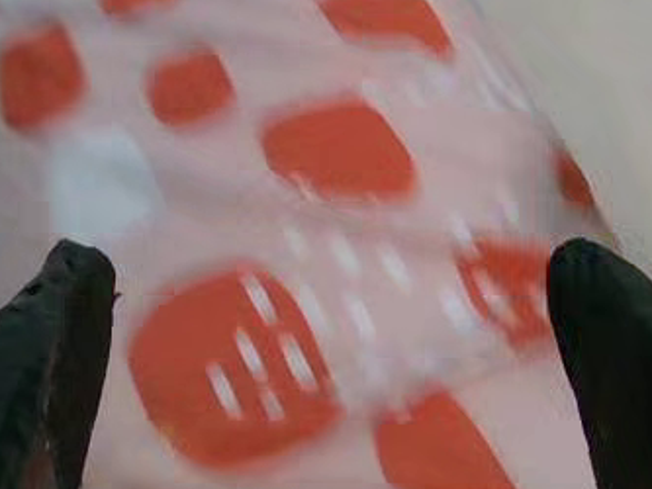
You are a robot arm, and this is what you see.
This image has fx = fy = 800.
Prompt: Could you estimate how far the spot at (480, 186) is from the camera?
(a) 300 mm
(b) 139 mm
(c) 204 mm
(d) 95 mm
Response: a

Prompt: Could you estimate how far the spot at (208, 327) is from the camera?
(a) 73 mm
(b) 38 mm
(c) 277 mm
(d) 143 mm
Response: c

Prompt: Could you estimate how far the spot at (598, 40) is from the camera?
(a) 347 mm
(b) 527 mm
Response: b

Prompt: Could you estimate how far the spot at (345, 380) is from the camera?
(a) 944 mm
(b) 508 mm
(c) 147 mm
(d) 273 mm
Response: d

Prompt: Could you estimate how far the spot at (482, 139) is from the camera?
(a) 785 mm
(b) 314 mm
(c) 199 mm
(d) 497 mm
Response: b

